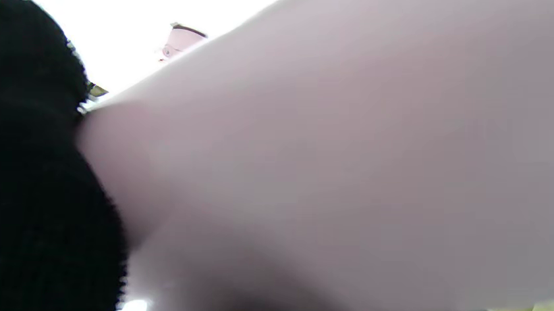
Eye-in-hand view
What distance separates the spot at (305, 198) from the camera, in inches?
2.6 in.
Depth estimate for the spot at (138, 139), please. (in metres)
0.071 m.
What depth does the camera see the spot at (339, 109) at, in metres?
0.063 m.
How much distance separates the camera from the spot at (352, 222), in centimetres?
6.6 cm.
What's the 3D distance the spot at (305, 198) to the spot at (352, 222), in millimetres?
9 mm.
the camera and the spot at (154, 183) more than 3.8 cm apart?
Yes.
